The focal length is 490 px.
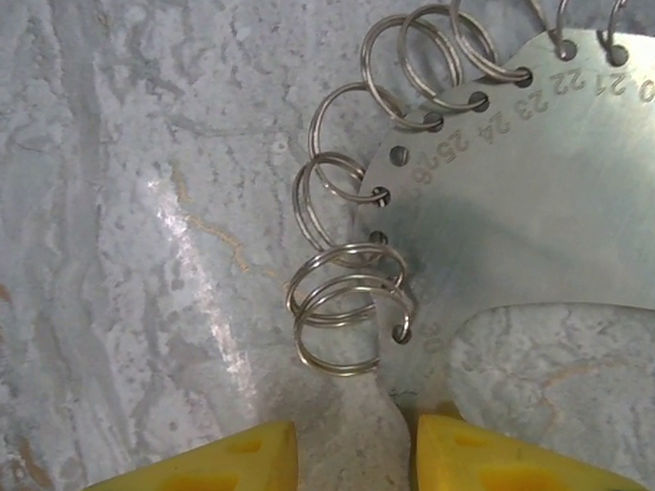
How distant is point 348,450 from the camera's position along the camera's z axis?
0.332 feet

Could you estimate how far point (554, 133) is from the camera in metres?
0.097

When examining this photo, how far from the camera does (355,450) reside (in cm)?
10.1

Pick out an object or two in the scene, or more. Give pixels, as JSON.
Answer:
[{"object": "keyring", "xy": [497, 74]}]

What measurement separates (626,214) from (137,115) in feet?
0.352

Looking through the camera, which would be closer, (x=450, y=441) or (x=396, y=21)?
(x=450, y=441)

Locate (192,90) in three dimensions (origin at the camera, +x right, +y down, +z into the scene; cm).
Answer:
(-3.0, -3.5, 11.2)

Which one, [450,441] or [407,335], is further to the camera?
[407,335]

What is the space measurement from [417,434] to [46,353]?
8.5cm

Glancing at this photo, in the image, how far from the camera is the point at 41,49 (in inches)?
4.69

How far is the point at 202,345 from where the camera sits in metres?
0.108

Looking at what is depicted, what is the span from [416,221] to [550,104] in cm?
3.6

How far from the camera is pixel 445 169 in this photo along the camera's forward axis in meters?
0.101

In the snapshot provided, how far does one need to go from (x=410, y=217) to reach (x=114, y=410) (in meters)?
0.078

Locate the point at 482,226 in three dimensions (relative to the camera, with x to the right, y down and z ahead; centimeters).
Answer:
(3.2, -0.4, 10.0)

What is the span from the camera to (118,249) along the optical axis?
0.369 feet

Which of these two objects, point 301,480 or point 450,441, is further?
point 301,480

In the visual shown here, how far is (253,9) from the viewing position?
111 millimetres
